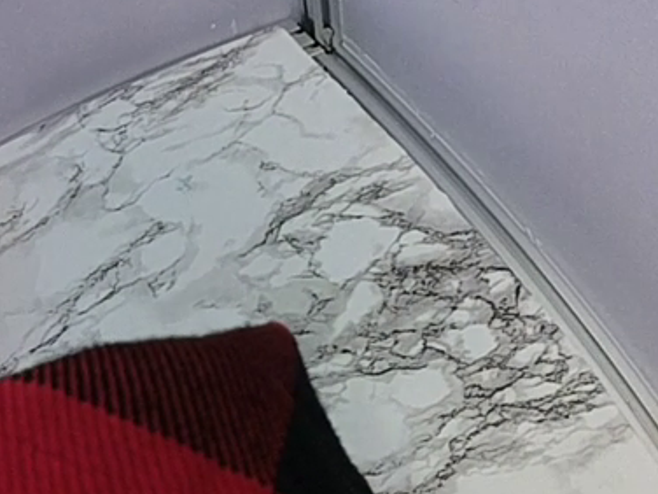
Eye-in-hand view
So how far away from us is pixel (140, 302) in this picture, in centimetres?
36.6 centimetres, roughly.

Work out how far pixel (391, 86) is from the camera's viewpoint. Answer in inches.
20.9 inches or so.

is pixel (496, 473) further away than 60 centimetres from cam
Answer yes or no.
no

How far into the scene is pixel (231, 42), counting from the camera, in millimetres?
Maybe 554 millimetres.

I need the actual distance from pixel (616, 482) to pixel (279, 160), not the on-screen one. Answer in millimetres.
Approximately 306 millimetres.

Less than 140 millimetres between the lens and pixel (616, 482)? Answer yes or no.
no

